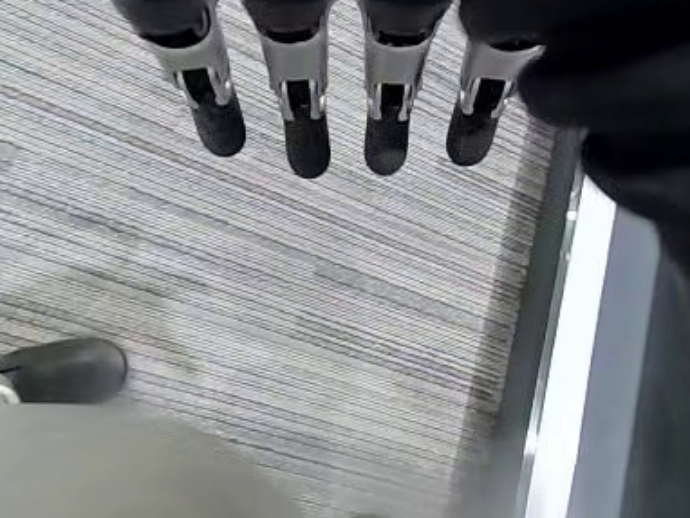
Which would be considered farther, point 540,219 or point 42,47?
point 540,219

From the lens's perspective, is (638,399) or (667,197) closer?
(667,197)

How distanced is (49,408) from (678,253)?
0.21m

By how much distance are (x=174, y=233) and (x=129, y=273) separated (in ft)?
0.17

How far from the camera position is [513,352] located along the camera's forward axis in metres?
0.62

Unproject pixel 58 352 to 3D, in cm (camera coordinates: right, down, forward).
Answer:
(-22.8, 7.4, 45.4)

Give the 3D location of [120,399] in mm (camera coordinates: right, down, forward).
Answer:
(-198, 124, 504)

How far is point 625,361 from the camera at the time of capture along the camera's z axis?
20.26 inches

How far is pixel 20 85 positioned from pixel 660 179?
0.55 meters

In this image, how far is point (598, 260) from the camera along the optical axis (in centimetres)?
51.9

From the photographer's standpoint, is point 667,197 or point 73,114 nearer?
point 667,197

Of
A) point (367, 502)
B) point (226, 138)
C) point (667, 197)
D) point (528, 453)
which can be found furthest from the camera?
point (367, 502)

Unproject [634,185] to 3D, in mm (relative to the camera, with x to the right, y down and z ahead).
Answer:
(35, -9, 68)

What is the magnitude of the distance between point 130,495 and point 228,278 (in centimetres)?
39.6

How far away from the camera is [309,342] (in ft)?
1.84

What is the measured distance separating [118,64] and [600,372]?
51.9 centimetres

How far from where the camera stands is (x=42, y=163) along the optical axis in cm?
49.1

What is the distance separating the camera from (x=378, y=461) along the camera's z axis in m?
0.57

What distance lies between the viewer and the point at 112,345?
495mm

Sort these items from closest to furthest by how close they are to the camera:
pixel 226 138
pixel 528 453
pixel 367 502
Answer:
1. pixel 226 138
2. pixel 528 453
3. pixel 367 502

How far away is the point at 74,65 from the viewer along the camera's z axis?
506 mm

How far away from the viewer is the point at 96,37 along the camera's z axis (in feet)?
1.69

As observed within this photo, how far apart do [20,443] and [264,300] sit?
1.238 ft
